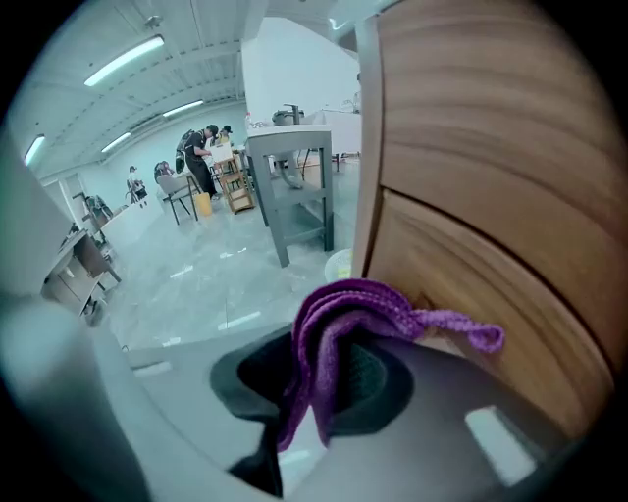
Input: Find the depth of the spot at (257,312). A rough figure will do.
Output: 76 centimeters.
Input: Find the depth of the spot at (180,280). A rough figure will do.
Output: 96 centimeters.
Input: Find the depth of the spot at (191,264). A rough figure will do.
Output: 111 centimeters.
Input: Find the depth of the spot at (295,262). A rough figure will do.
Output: 103 centimeters.
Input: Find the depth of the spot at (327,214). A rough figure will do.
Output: 95 centimeters.
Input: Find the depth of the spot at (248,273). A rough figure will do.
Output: 99 centimeters.
